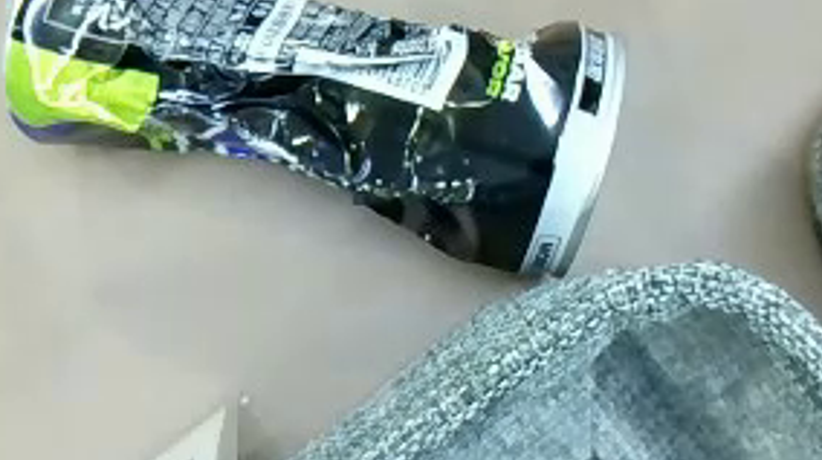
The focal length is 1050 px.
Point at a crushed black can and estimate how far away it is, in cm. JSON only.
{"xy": [311, 94], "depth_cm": 20.9}
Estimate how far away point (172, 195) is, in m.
0.257
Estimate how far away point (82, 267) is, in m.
0.259
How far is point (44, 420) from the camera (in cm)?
25.7
